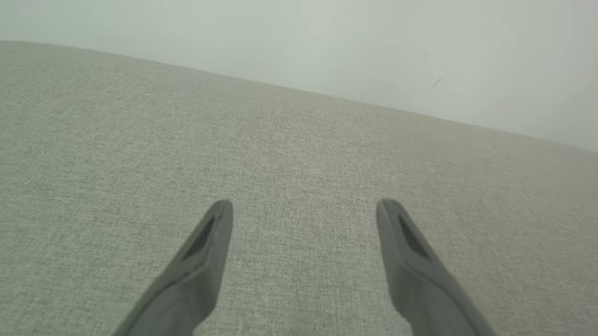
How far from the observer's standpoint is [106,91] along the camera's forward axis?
0.968 feet

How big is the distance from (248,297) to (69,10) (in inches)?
20.65

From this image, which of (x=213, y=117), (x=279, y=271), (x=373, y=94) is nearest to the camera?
(x=279, y=271)

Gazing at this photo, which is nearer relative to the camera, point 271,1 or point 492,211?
point 492,211

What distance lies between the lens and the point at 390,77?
56.2 cm

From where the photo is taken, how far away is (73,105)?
267 millimetres

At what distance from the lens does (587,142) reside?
626 mm

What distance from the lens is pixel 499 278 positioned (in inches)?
7.94

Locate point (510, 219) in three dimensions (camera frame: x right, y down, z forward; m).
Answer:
(0.152, 0.037, 0.251)

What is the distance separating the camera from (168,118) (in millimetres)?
274

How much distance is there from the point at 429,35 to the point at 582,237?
36.9 centimetres

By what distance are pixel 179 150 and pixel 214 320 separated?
127 millimetres

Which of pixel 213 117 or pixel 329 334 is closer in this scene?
pixel 329 334

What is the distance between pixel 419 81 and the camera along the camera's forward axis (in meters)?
0.565

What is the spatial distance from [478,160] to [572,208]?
3.27 inches

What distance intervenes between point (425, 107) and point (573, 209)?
1.086ft

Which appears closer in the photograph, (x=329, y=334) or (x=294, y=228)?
(x=329, y=334)

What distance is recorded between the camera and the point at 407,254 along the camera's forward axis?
8.1 centimetres

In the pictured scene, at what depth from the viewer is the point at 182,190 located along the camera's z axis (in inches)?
8.21

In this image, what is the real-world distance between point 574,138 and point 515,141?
1.071 feet

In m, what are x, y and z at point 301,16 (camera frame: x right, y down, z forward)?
(0.004, -0.209, 0.515)

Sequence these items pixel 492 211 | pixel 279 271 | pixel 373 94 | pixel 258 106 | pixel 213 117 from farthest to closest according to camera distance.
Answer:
pixel 373 94 > pixel 258 106 > pixel 213 117 > pixel 492 211 > pixel 279 271

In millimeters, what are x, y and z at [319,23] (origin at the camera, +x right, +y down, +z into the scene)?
(29, -202, 519)
